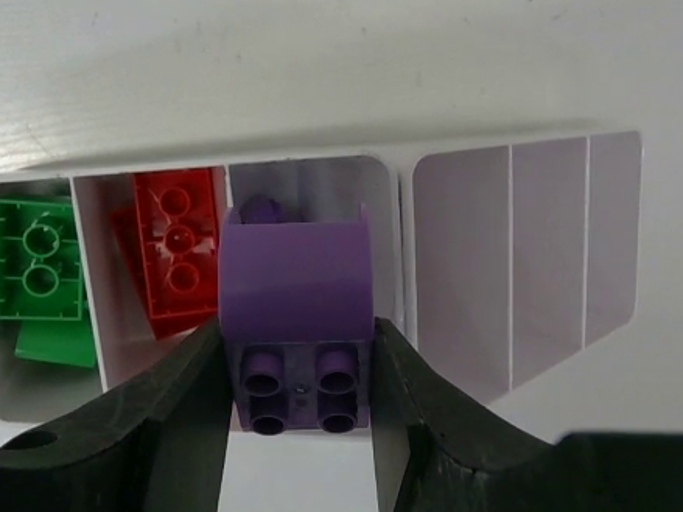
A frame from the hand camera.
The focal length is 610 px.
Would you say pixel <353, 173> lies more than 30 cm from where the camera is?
no
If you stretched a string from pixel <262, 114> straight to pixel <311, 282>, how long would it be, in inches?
They're about 7.5 in apart.
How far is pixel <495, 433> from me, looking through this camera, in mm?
Close to 80 mm.
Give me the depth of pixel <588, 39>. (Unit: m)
Maybe 0.343 m.
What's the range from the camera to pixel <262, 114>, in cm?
The camera is 30.1 cm from pixel <262, 114>.
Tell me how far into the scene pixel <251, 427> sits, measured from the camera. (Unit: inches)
Close to 5.5 in.
